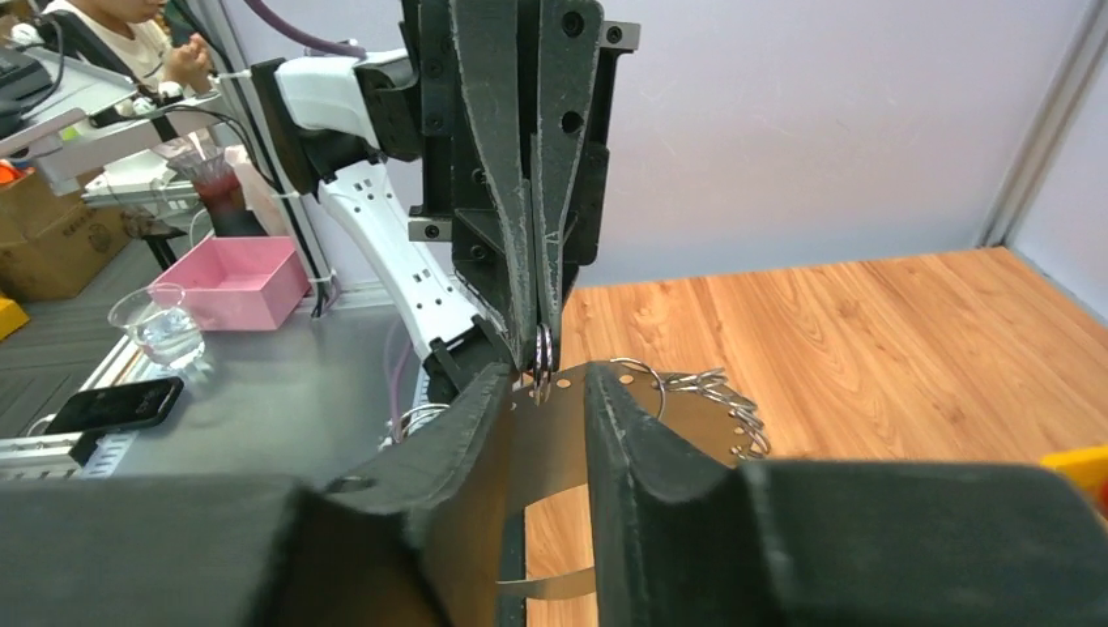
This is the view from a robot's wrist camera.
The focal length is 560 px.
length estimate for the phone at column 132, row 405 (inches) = 6.0
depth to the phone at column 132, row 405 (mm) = 691
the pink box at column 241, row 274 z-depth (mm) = 912
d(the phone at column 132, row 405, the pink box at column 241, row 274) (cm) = 28.4
